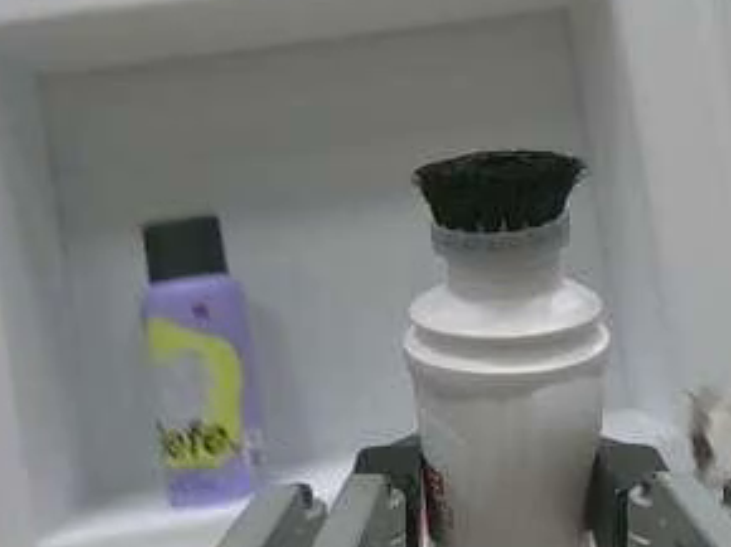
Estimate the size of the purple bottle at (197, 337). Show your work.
Physical size ~ 11.7 cm
Edge pixels: (182, 221), (219, 501)
Apparent size = sqrt((219 - 182)**2 + (501 - 221)**2) = 282 px
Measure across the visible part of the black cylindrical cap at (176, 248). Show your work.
Physical size ~ 3.0 cm
Edge pixels: (147, 253), (220, 243)
Apparent size = sqrt((220 - 147)**2 + (253 - 243)**2) = 74 px
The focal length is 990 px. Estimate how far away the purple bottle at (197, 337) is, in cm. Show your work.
Distance from the camera = focal length * physical size / apparent size = 990 * 11.7 / 282 = 41.1 cm
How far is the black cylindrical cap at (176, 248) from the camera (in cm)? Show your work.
Distance from the camera = focal length * physical size / apparent size = 990 * 3.0 / 74 = 40.1 cm
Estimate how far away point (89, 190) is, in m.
0.478
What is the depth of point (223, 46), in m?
0.468
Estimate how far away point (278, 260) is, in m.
0.484
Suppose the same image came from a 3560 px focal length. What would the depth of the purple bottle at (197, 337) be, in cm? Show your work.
Distance from the camera = focal length * physical size / apparent size = 3560 * 11.7 / 282 = 147.7 cm
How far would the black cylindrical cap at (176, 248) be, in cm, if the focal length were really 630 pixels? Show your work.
Distance from the camera = focal length * physical size / apparent size = 630 * 3.0 / 74 = 25.5 cm
